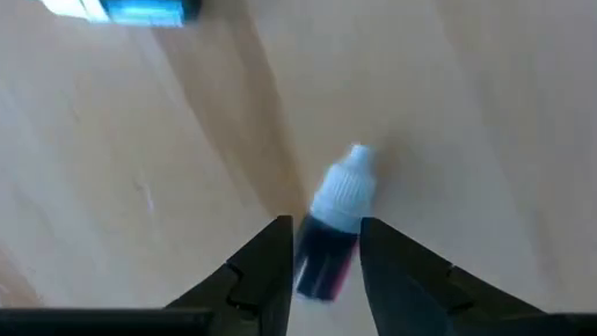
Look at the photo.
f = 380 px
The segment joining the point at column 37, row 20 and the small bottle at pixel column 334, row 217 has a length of four inches.
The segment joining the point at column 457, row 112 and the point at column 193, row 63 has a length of three inches.
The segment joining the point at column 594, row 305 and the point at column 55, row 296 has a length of seven inches.
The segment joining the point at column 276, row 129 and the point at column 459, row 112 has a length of two inches.
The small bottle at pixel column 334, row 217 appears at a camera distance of five inches.
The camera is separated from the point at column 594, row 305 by five inches.
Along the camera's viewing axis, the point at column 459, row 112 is five inches out.
